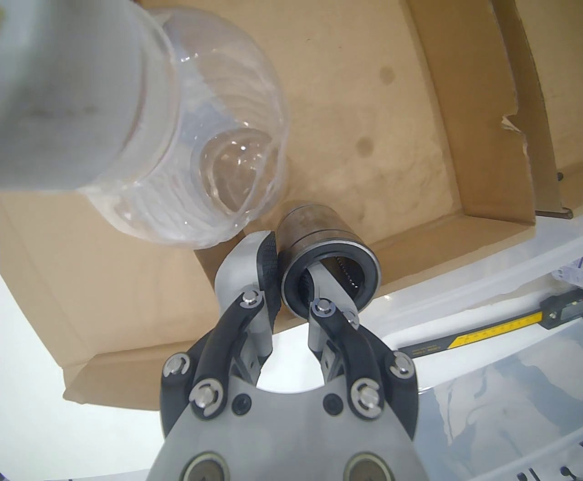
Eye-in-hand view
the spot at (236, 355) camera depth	3.0 inches
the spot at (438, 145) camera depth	7.1 inches
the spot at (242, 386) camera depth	2.5 inches
